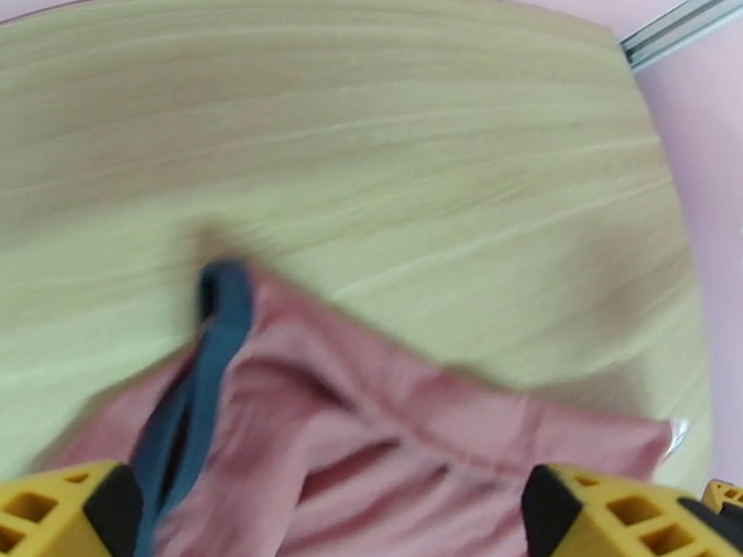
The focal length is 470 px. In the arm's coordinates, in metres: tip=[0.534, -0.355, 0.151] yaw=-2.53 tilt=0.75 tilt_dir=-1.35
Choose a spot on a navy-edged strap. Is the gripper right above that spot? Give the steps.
Navy-edged strap: pixel (170, 455)
Spot straight below the gripper: (237, 423)
Error right in the image: about -0.033 m
Error up in the image: about -0.014 m
Image right, in the arm's axes = (cos(yaw), sin(yaw)) = (cos(-2.53), sin(-2.53)) = (-0.819, -0.574)
Image up, in the arm's axes = (-sin(yaw), cos(yaw)) = (0.574, -0.819)
Move = error right * image right + error up * image up = -0.033 * (-0.819, -0.574) + (-0.014) * (0.574, -0.819) = (0.019, 0.030) m
New position = tip + move = (0.534, -0.355) + (0.019, 0.030) = (0.553, -0.325) m
Distance to move = sqrt(0.019^2 + 0.030^2) = 0.036 m
Lined up (within 0.02 m)? 0.036 >= 0.02, so no
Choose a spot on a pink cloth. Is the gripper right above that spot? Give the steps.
Pink cloth: pixel (365, 469)
Spot straight below the gripper: (237, 423)
Error right in the image: about 0.067 m
Error up in the image: about -0.028 m
Image right, in the arm's axes = (cos(yaw), sin(yaw)) = (cos(-2.53), sin(-2.53)) = (-0.819, -0.574)
Image up, in the arm's axes = (-sin(yaw), cos(yaw)) = (0.574, -0.819)
Move = error right * image right + error up * image up = 0.067 * (-0.819, -0.574) + (-0.028) * (0.574, -0.819) = (-0.071, -0.016) m
New position = tip + move = (0.534, -0.355) + (-0.071, -0.016) = (0.463, -0.371) m
Distance to move = sqrt((-0.071)^2 + (-0.016)^2) = 0.073 m
Lined up (within 0.02 m)? 0.073 >= 0.02, so no
